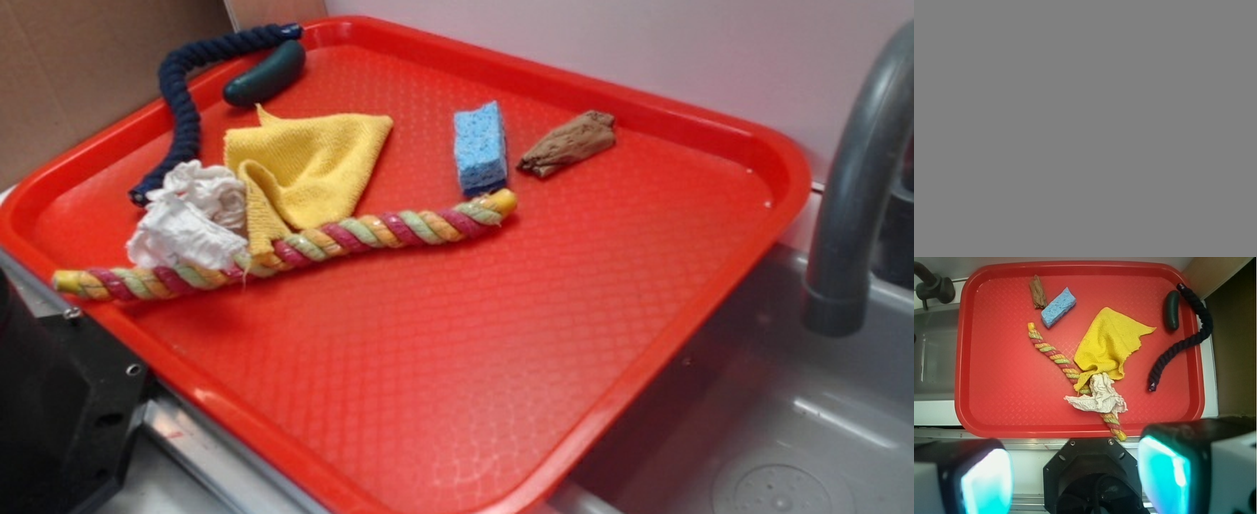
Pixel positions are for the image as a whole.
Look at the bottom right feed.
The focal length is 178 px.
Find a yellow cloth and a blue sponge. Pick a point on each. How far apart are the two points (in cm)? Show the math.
Yellow cloth: pixel (1112, 342), depth ~ 27.3 cm
Blue sponge: pixel (1058, 306), depth ~ 28.3 cm
Gap across the image ~ 10.5 cm
Depth gap = 28.3 - 27.3 = 1.0 cm
Total distance = sqrt(gap across the image**2 + depth gap**2) = sqrt(10.5**2 + 1.0**2) = 10.5 cm
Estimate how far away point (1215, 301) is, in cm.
28.0
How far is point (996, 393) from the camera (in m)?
0.287
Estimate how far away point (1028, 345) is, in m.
0.295
